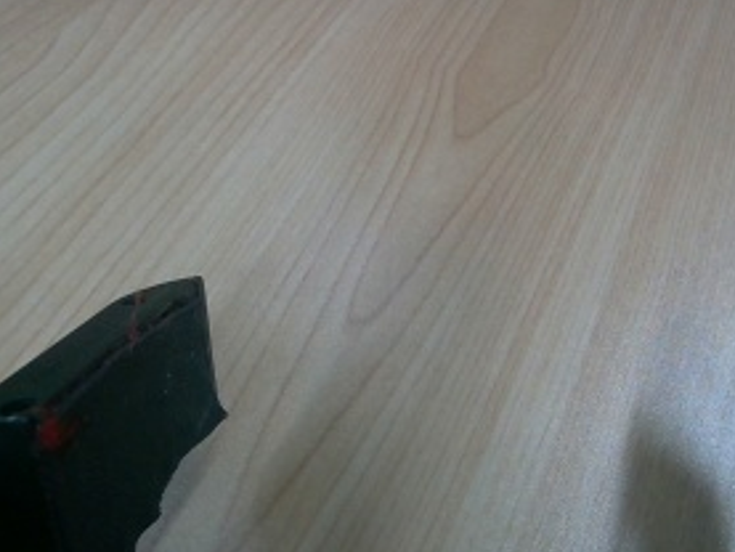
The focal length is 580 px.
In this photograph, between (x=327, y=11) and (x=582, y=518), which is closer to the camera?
(x=582, y=518)

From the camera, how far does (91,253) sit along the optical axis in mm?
143

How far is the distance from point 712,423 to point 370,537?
6.8 cm

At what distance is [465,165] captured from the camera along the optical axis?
144 mm

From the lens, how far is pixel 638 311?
11.8 centimetres

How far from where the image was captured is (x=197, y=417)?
87mm

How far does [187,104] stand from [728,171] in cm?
14.5

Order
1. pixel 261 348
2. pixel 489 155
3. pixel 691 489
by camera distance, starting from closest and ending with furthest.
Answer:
pixel 691 489
pixel 261 348
pixel 489 155

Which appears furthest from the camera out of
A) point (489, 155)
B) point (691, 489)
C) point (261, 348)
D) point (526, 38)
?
point (526, 38)

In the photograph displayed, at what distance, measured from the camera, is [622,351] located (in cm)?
11.4

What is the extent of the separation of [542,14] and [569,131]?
4.9cm

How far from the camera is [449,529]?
101 mm

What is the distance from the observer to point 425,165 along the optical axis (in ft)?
0.477

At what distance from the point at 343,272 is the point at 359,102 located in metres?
0.055

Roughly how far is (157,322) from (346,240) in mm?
64

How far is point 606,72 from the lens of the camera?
156mm

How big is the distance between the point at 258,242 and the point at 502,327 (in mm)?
60

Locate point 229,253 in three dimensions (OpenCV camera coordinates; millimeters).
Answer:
(-32, -5, 138)

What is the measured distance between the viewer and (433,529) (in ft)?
0.333

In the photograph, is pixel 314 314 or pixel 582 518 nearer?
pixel 582 518

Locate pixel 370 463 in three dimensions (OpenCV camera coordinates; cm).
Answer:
(0.1, 3.5, 10.9)

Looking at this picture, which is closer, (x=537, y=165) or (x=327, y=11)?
(x=537, y=165)

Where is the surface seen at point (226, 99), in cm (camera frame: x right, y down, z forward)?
(-3.9, -4.9, 16.7)
